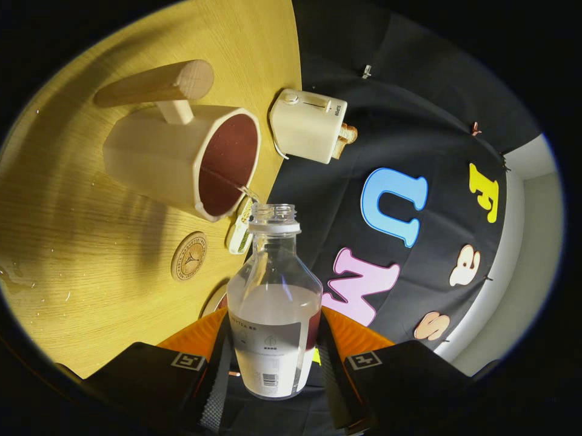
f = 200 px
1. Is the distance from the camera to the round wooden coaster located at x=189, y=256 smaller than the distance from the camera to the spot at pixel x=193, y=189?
no
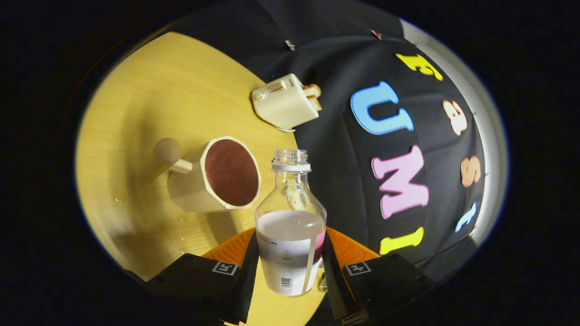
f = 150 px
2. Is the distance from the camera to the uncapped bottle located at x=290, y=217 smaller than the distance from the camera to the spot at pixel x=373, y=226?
yes
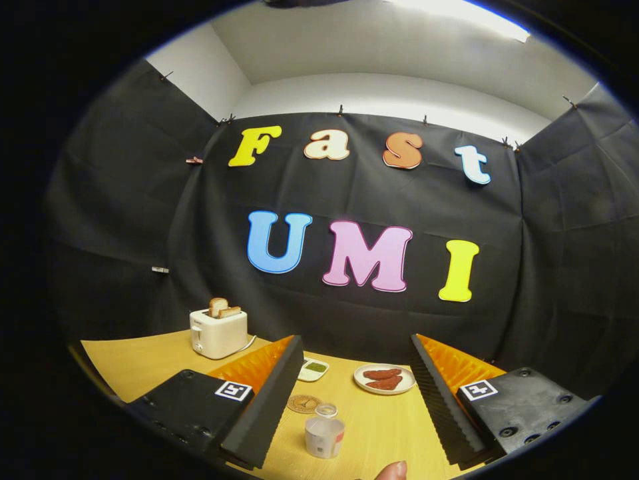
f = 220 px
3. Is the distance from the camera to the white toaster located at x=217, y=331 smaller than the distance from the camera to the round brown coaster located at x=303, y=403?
no
